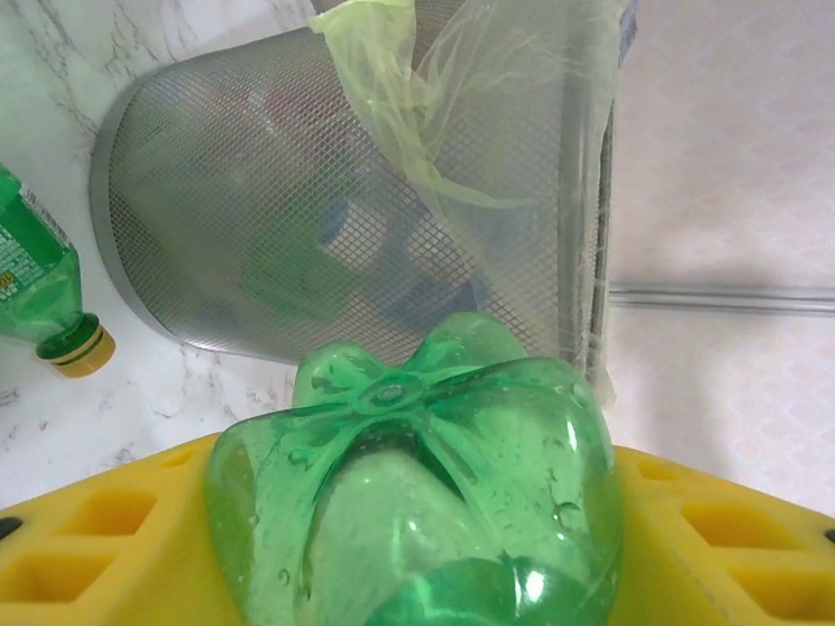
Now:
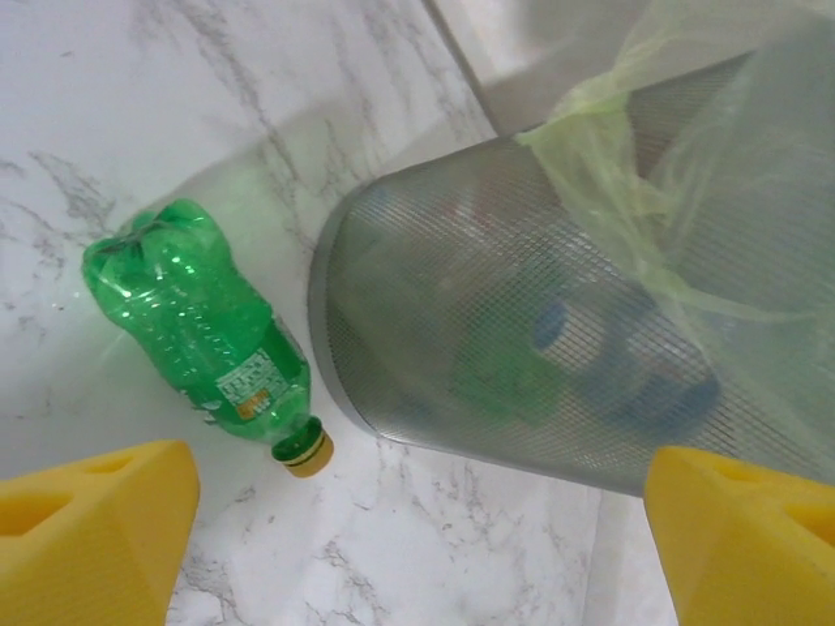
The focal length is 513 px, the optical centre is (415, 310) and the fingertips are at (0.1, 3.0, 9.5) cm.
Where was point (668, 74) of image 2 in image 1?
out of view
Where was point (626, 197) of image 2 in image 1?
[398, 88]
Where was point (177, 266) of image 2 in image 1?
out of view
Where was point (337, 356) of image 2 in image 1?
[124, 252]
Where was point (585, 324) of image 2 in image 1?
[362, 218]
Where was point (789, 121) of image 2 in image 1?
[529, 23]
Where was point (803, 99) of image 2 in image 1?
[540, 2]
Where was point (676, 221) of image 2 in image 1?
[436, 113]
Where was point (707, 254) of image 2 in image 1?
[460, 148]
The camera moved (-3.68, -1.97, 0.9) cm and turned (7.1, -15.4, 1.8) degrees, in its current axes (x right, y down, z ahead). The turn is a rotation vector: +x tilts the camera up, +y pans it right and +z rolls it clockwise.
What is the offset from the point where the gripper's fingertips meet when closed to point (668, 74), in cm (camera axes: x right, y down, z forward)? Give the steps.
In image 1: out of view, so can't triangulate
Depth by eye: about 23.0 cm
Right of the camera: about 11.5 cm
Down from the camera: about -10.7 cm
From the fingertips = (right, down, depth) - fingertips = (11.5, -10.7, 23.0) - (0.1, 3.0, 9.5) = (11.4, -13.7, 13.5) cm
If I closed now, would that point be between the fingertips? no
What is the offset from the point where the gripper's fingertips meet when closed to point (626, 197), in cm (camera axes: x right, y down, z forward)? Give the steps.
In image 1: (398, 88)
Lens distortion: small
Without the rotation = (398, 88) rotated by (-7.1, 15.4, -1.8) degrees = (530, 154)
Parallax in x = 530 - 626 = -96 px
Pixels from centre = 530 - 415 = 115 px
Depth = (focal length * move right - pixels from centre * move ahead) / parallax = (513 * (-3.68) - 115 * 0.9) / (-96) = (-1887.84 - 103.5) / (-96) = -1991.34 / (-96) = 20.7 cm
Right of the camera = (x - centre x) * depth / focal length = (626 - 415) * 20.7 / 513 = 8.5 cm
Down from the camera = (y - centre y) * depth / focal length = (197 - 310) * 20.7 / 513 = -4.6 cm
From the fingertips = (right, down, depth) - fingertips = (8.5, -4.6, 20.7) - (0.1, 3.0, 9.5) = (8.4, -7.6, 11.2) cm
If I closed now, would that point be between the fingertips? no
